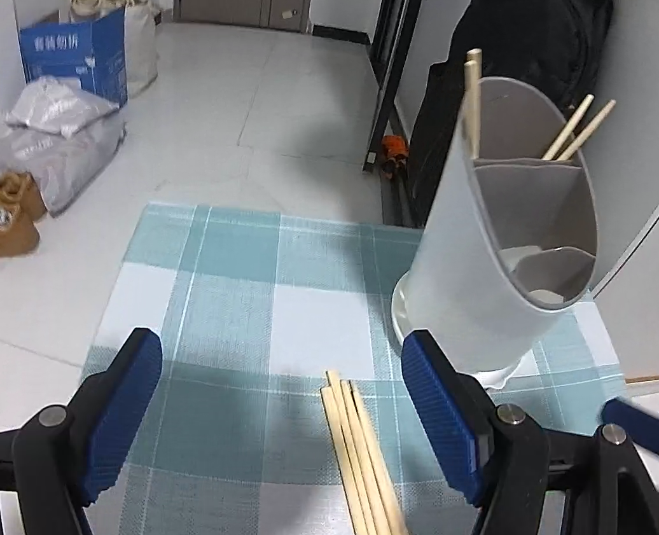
Query: Which is more close to camera, the spot at pixel (x=99, y=353) or the tall grey utensil holder at pixel (x=491, y=263)?
Options: the tall grey utensil holder at pixel (x=491, y=263) | the spot at pixel (x=99, y=353)
Result: the tall grey utensil holder at pixel (x=491, y=263)
Query: If you stretched a string from the spot at pixel (x=123, y=420) straight to the spot at pixel (x=406, y=114), how long would it be?
Options: 2764 mm | 1349 mm | 659 mm | 5662 mm
Result: 1349 mm
Query: What's the depth to the spot at pixel (x=406, y=114)?
Options: 344 mm | 819 mm | 1265 mm | 531 mm
Result: 1265 mm
Query: Tell me the depth offset from the spot at pixel (x=239, y=266) to the spot at pixel (x=198, y=58).
Options: 1289 mm | 2570 mm
Result: 1289 mm
Query: Depth estimate for the spot at pixel (x=334, y=328), please.
Options: 275 mm | 482 mm
Result: 275 mm
Query: is the spot at pixel (x=46, y=107) nearer to camera compared to the spot at pixel (x=123, y=420)
Options: Yes | No
Result: No
